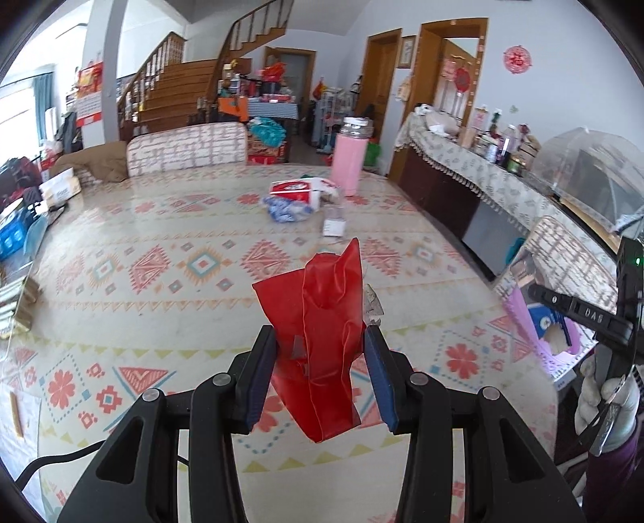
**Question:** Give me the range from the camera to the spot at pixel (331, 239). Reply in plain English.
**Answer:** The spot at pixel (331, 239) has a depth from the camera of 423 mm.

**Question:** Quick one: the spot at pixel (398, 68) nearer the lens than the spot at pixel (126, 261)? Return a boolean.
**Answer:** False

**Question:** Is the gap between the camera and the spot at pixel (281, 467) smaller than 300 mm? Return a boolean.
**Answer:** True

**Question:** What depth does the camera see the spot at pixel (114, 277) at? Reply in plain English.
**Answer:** Looking through the camera, the spot at pixel (114, 277) is about 282 mm away.

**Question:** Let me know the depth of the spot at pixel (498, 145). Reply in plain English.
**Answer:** From the viewpoint of this photo, the spot at pixel (498, 145) is 941 mm away.

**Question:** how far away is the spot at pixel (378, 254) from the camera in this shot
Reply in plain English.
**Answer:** Along the camera's viewing axis, the spot at pixel (378, 254) is 410 mm out.

